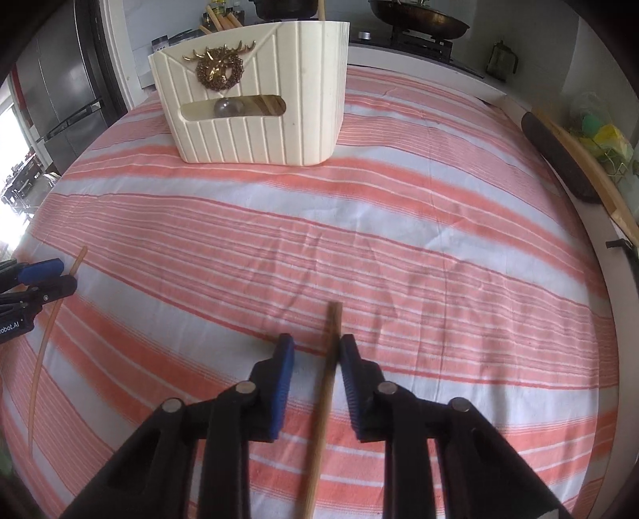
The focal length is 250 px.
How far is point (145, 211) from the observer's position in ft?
0.563

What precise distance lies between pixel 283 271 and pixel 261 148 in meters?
0.112

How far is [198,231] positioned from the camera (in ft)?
0.521

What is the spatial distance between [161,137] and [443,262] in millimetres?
344

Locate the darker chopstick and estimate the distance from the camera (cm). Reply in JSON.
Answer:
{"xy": [324, 399], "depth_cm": 11.0}

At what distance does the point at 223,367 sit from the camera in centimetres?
11.7

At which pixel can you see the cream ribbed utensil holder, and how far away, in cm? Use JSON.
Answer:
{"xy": [260, 132], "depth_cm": 16.6}

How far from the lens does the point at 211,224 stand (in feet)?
0.530

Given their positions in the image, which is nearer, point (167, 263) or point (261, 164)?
point (167, 263)

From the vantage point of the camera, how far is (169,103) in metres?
0.143

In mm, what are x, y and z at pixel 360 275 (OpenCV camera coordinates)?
(27, 0, 143)

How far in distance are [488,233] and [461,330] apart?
0.093 metres

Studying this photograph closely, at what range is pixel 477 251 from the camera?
0.153m

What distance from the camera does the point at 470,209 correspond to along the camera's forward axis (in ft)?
0.566

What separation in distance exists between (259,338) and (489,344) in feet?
0.454

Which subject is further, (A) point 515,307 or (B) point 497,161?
(B) point 497,161

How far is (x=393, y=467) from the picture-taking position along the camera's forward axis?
0.145 ft

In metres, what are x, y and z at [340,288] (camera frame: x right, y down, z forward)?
(0.014, 0.007, 0.140)

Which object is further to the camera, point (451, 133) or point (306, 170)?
point (451, 133)
